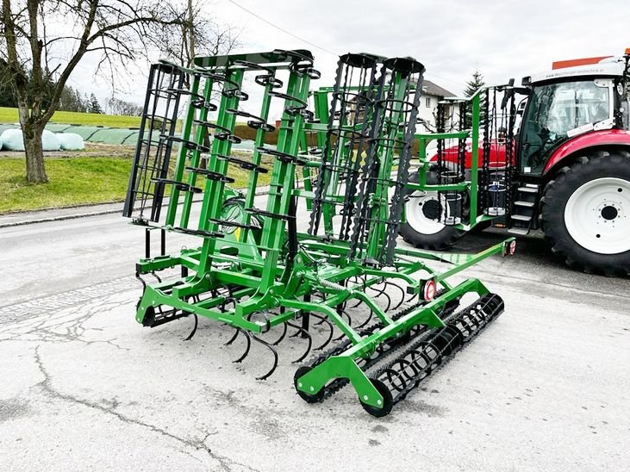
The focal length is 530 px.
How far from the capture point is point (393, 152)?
4.66 meters

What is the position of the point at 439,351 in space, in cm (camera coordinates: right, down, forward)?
(86, 80, 368)

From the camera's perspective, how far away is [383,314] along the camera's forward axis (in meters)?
3.92

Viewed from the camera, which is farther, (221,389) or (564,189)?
(564,189)

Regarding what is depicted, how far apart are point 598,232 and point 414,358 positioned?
4.35m

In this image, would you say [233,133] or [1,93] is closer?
[233,133]

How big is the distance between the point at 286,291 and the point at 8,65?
12.7 metres

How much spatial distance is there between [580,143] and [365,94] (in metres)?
3.96

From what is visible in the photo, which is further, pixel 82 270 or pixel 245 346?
pixel 82 270

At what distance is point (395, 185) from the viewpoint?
4165 millimetres

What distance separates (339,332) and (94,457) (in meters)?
2.36

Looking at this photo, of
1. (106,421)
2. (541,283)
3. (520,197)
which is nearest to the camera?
(106,421)

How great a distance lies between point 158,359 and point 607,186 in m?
5.68

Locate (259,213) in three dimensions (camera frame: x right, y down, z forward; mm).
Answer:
(-375, -156, 3614)

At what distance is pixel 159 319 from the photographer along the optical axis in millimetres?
4237

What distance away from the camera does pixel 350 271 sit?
4.56 m

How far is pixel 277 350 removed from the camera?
13.5ft

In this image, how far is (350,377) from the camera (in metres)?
3.05

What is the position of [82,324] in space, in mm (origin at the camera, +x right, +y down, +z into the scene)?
(-2029, 770, 4652)

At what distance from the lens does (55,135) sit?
69.5ft

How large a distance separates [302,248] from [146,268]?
127 cm

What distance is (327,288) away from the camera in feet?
13.4

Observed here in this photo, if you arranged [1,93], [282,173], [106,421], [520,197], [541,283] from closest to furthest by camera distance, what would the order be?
[106,421] < [282,173] < [541,283] < [520,197] < [1,93]
